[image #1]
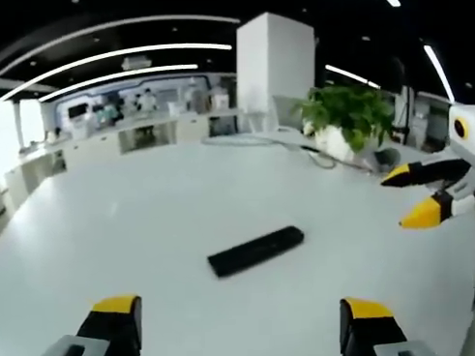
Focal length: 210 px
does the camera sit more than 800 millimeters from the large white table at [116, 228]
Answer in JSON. {"answer": false}
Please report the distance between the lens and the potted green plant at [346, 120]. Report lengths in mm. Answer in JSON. {"answer_mm": 611}
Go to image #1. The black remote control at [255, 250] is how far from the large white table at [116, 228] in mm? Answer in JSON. {"answer_mm": 271}
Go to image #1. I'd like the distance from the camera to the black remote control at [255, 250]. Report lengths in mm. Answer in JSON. {"answer_mm": 276}
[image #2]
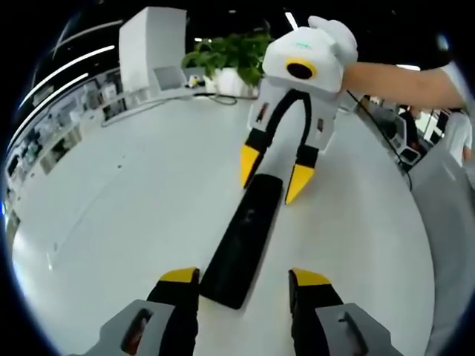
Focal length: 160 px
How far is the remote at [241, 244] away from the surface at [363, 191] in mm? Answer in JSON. {"answer_mm": 215}
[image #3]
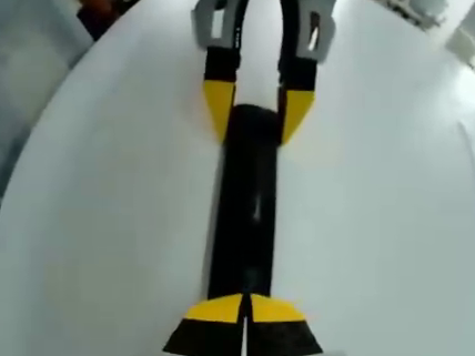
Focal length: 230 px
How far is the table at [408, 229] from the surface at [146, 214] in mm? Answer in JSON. {"answer_mm": 222}
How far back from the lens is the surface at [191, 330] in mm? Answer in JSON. {"answer_mm": 67}
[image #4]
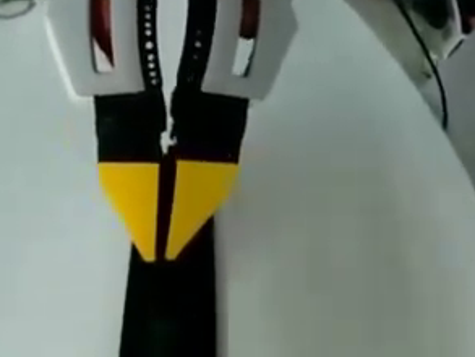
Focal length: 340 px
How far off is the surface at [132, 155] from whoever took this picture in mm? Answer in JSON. {"answer_mm": 107}
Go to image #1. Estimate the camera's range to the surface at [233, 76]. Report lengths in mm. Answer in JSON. {"answer_mm": 4755}
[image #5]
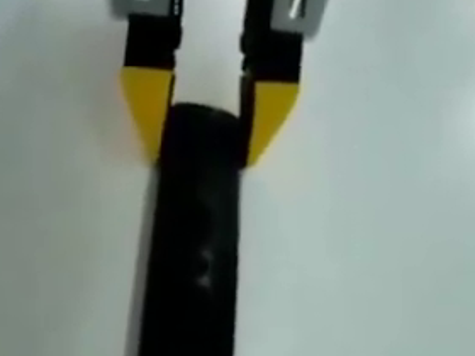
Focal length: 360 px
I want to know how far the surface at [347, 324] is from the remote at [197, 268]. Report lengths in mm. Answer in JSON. {"answer_mm": 83}
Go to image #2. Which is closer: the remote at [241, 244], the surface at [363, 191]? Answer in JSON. {"answer": "remote at [241, 244]"}
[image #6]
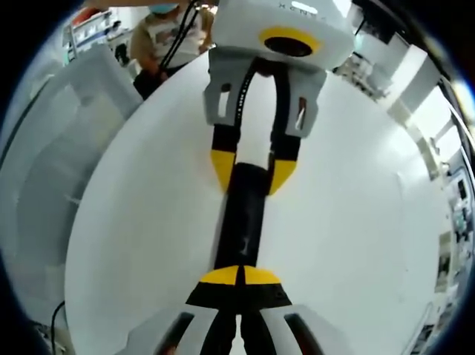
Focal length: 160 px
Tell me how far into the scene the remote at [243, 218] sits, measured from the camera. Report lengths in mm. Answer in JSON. {"answer_mm": 143}
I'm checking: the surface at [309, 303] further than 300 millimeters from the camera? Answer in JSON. {"answer": false}
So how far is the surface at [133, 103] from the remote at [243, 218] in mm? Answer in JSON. {"answer_mm": 275}
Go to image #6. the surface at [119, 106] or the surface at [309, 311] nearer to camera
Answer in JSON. {"answer": "surface at [309, 311]"}
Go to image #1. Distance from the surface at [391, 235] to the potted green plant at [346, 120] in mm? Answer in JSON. {"answer_mm": 442}
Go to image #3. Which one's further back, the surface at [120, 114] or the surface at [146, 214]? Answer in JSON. {"answer": "surface at [120, 114]"}
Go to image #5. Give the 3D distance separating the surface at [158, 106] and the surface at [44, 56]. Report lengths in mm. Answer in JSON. {"answer_mm": 106}
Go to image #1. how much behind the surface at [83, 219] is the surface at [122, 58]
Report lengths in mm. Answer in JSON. {"answer_mm": 3258}
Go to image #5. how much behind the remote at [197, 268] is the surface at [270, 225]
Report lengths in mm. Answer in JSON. {"answer_mm": 38}
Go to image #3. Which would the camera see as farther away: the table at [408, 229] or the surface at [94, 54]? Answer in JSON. {"answer": "surface at [94, 54]"}
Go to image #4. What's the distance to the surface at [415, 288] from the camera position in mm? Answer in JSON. {"answer_mm": 166}
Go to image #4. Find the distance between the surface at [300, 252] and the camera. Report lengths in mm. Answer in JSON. {"answer_mm": 173}
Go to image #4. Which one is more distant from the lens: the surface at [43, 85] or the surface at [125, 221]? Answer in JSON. {"answer": "surface at [43, 85]"}
